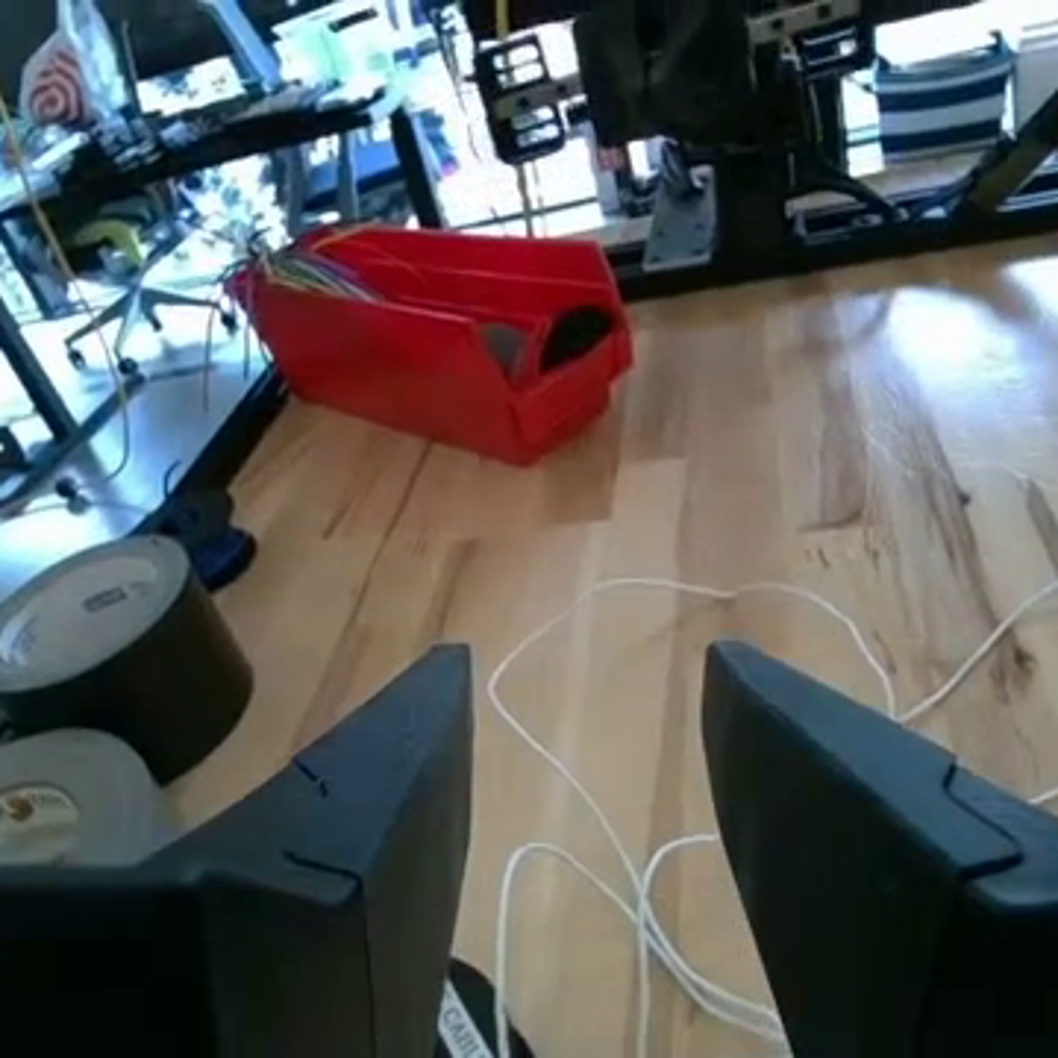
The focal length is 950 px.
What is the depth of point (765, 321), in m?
0.647
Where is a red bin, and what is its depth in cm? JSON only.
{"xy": [392, 357], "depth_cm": 59.2}
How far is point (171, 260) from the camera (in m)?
3.436
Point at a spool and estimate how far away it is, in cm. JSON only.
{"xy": [104, 656], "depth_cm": 39.9}
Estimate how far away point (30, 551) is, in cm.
250.9
